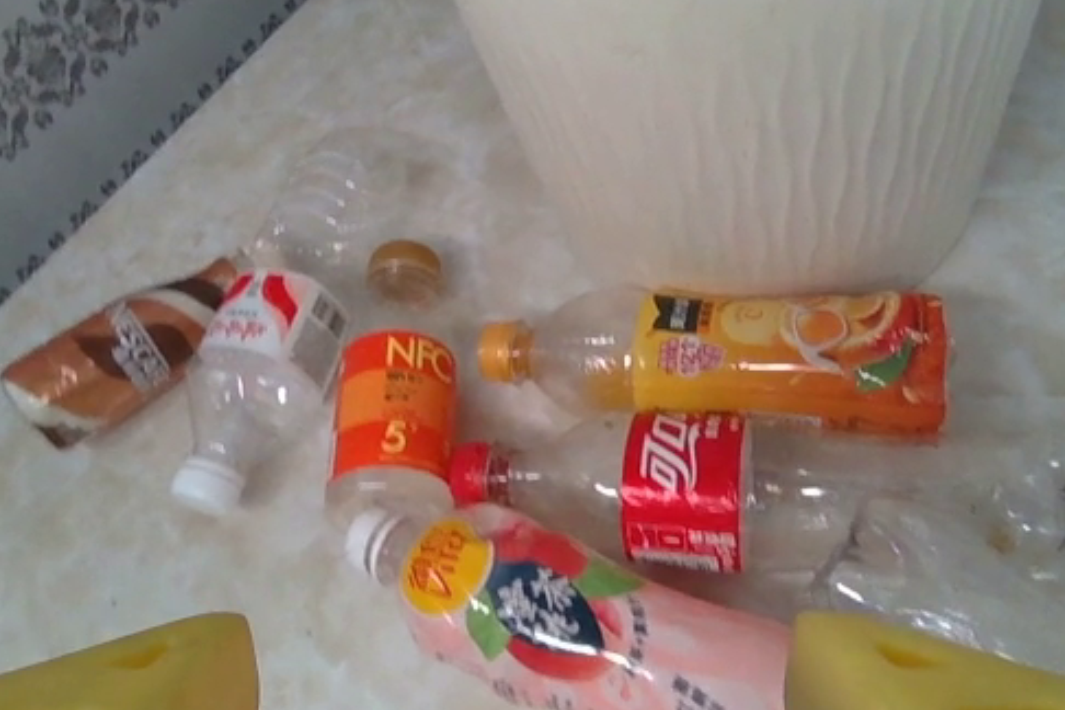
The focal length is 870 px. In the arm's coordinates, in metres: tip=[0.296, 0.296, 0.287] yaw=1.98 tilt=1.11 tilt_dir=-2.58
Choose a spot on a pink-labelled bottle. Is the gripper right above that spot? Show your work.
Pink-labelled bottle: pixel (583, 638)
Going straight down, the gripper lands: below the image
Gap right in the image ≈ -0.040 m
Gap up in the image ≈ 0.066 m
Image right, in the arm's axes = (cos(yaw), sin(yaw)) = (cos(1.98), sin(1.98)) = (-0.398, 0.917)
Image up, in the arm's axes = (-sin(yaw), cos(yaw)) = (-0.917, -0.398)
Move = gap right × image right + gap up × image up = -0.040 × (-0.398, 0.917) + 0.066 × (-0.917, -0.398) = (-0.045, -0.063) m
New position = tip + move = (0.296, 0.296) + (-0.045, -0.063) = (0.251, 0.233) m
Distance to move = √((-0.045)² + (-0.063)²) = 0.077 m
Lined up (within 0.02 m)? 0.077 ≥ 0.02, so no
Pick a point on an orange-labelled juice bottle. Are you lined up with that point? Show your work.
Orange-labelled juice bottle: pixel (781, 353)
Going straight down, the gripper lands: below the image
Gap right in the image ≈ 0.047 m
Gap up in the image ≈ 0.172 m
Image right, in the arm's axes = (cos(yaw), sin(yaw)) = (cos(1.98), sin(1.98)) = (-0.398, 0.917)
Image up, in the arm's axes = (-sin(yaw), cos(yaw)) = (-0.917, -0.398)
Move = gap right × image right + gap up × image up = 0.047 × (-0.398, 0.917) + 0.172 × (-0.917, -0.398) = (-0.176, -0.025) m
New position = tip + move = (0.296, 0.296) + (-0.176, -0.025) = (0.120, 0.271) m
Distance to move = √((-0.176)² + (-0.025)²) = 0.178 m
Lined up (within 0.02 m)? 0.178 ≥ 0.02, so no
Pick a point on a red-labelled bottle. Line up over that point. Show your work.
Red-labelled bottle: pixel (693, 491)
Going straight down, the gripper lands: below the image
Gap right in the image ≈ 0.005 m
Gap up in the image ≈ 0.118 m
Image right, in the arm's axes = (cos(yaw), sin(yaw)) = (cos(1.98), sin(1.98)) = (-0.398, 0.917)
Image up, in the arm's axes = (-sin(yaw), cos(yaw)) = (-0.917, -0.398)
Move = gap right × image right + gap up × image up = 0.005 × (-0.398, 0.917) + 0.118 × (-0.917, -0.398) = (-0.110, -0.042) m
New position = tip + move = (0.296, 0.296) + (-0.110, -0.042) = (0.186, 0.254) m
Distance to move = √((-0.110)² + (-0.042)²) = 0.118 m
Already lined up (within 0.02 m)? 0.118 ≥ 0.02, so no
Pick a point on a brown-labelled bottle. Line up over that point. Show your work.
Brown-labelled bottle: pixel (112, 369)
Going straight down, the gripper lands: below the image
Gap right in the image ≈ -0.295 m
Gap up in the image ≈ 0.236 m
Image right, in the arm's axes = (cos(yaw), sin(yaw)) = (cos(1.98), sin(1.98)) = (-0.398, 0.917)
Image up, in the arm's axes = (-sin(yaw), cos(yaw)) = (-0.917, -0.398)
Move = gap right × image right + gap up × image up = -0.295 × (-0.398, 0.917) + 0.236 × (-0.917, -0.398) = (-0.099, -0.364) m
New position = tip + move = (0.296, 0.296) + (-0.099, -0.364) = (0.197, -0.068) m
Distance to move = √((-0.099)² + (-0.364)²) = 0.377 m
Already lined up (within 0.02 m)? 0.377 ≥ 0.02, so no
